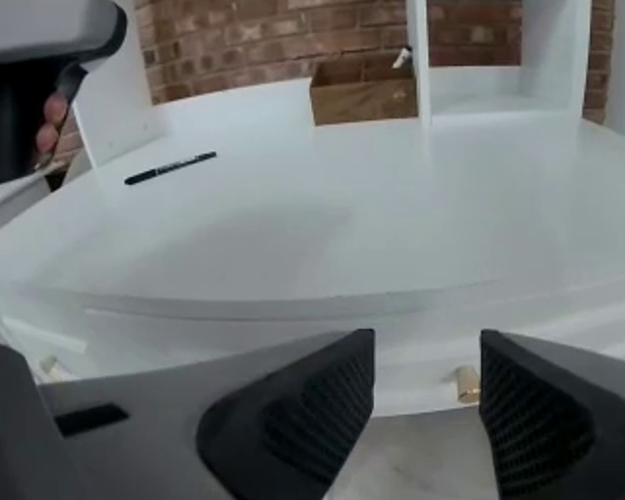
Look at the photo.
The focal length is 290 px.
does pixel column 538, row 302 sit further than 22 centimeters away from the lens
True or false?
false
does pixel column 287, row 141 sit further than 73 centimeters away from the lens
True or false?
false
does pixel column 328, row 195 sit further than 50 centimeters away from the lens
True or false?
false
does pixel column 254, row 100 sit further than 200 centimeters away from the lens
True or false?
false
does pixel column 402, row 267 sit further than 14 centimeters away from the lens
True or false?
true
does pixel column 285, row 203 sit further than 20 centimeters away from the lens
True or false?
true
